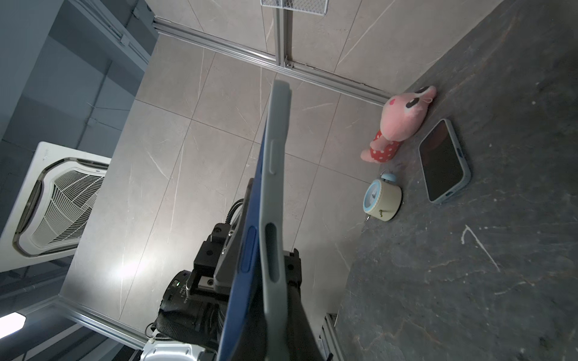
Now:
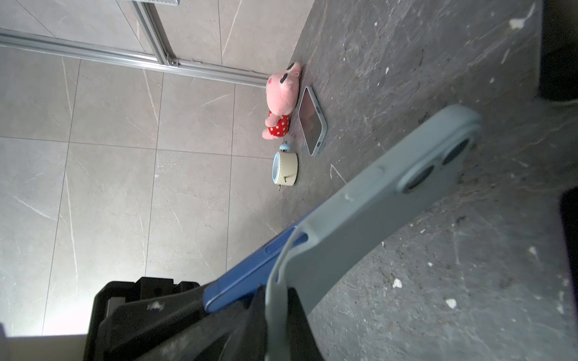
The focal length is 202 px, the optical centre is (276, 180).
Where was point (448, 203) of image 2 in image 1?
out of view
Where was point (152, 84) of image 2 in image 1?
[265, 82]
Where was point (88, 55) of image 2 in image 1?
[222, 49]
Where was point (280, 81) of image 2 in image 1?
[406, 105]
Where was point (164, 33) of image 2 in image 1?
[291, 37]
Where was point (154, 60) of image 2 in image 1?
[272, 60]
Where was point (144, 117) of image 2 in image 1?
[251, 110]
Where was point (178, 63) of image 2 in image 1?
[292, 66]
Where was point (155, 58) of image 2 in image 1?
[275, 58]
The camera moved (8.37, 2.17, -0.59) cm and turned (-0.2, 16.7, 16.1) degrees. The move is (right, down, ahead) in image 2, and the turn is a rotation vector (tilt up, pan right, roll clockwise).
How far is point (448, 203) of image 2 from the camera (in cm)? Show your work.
In image 1: out of view, so can't triangulate
Depth ~ 15.8 cm
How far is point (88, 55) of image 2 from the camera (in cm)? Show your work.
In image 1: (222, 49)
Lens distortion: small, but non-square pixels can throw off triangulation
Depth ~ 66.4 cm
